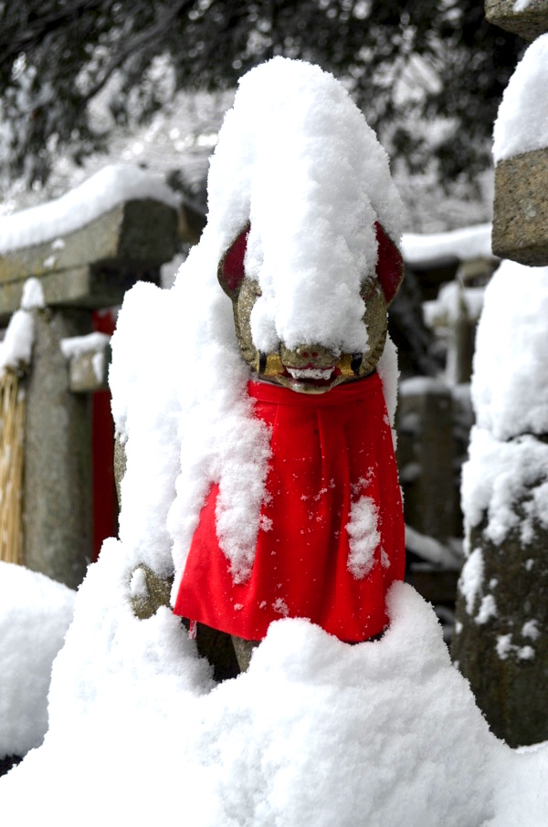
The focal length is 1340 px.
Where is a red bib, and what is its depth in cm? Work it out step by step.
Pixel: (309, 521)
Edge pixels: (258, 638), (374, 373)
Size in pixels = √((374 − 258)² + (638 − 373)²) = 289 px
Real size ≈ 32.5 cm
Distance = focal length × real size / size in pixels = 1340 × 32.5 / 289 = 150.7 cm
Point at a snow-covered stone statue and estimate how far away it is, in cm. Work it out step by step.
Pixel: (286, 373)
Edge pixels: (245, 656), (300, 63)
Size in pixels = √((300 − 245)² + (656 − 63)²) = 596 px
Real size ≈ 67.1 cm
Distance = focal length × real size / size in pixels = 1340 × 67.1 / 596 = 150.9 cm
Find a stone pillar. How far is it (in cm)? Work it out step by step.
Pixel: (57, 456)
Edge pixels: (51, 308), (59, 580)
Size in pixels = √((59 − 51)² + (580 − 308)²) = 272 px
Real size ≈ 53.4 cm
Distance = focal length × real size / size in pixels = 1340 × 53.4 / 272 = 263.1 cm
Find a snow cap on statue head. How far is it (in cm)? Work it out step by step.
Pixel: (301, 203)
Edge pixels: (282, 57), (321, 342)
Size in pixels = √((321 − 282)² + (342 − 57)²) = 288 px
Real size ≈ 31.8 cm
Distance = focal length × real size / size in pixels = 1340 × 31.8 / 288 = 148.0 cm
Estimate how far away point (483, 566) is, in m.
2.254
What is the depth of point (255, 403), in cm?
154.0
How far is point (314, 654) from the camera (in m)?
1.444
